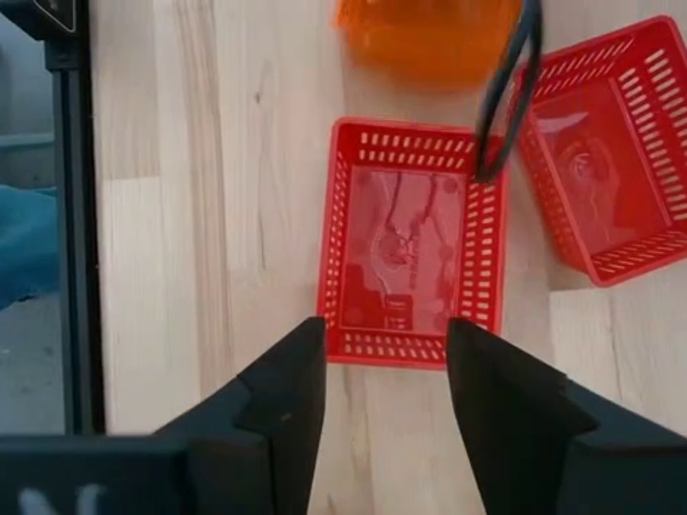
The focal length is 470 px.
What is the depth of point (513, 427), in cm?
7.3
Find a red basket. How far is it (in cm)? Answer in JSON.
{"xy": [640, 193], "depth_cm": 34.9}
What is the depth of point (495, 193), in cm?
29.8
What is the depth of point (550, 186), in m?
0.301
